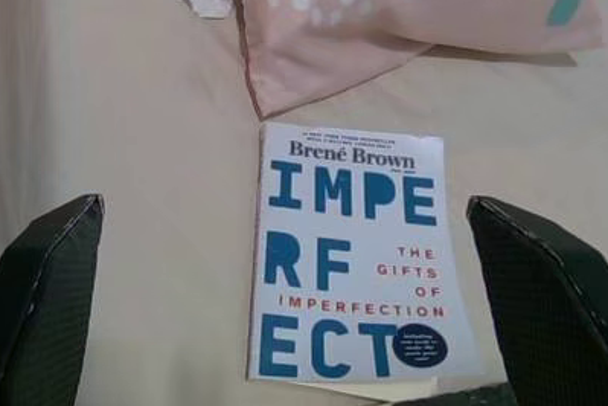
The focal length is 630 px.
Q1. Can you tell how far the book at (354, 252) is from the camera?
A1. 47.0 cm

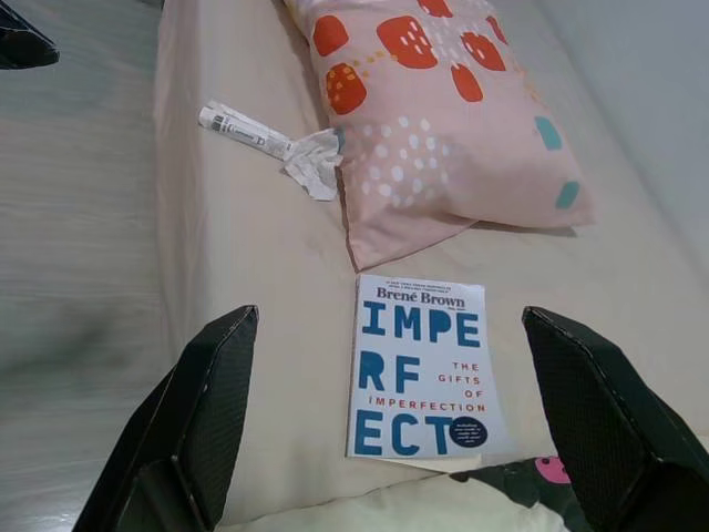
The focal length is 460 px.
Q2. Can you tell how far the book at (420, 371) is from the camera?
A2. 48.0 cm

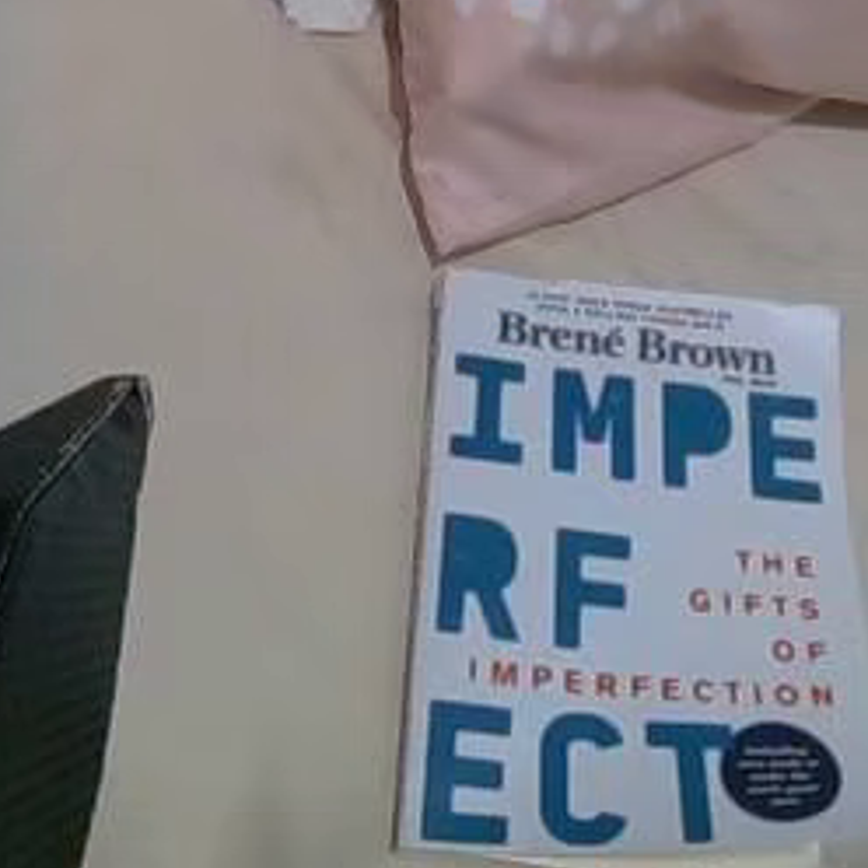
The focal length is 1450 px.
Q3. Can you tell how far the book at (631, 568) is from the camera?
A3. 48.1 cm

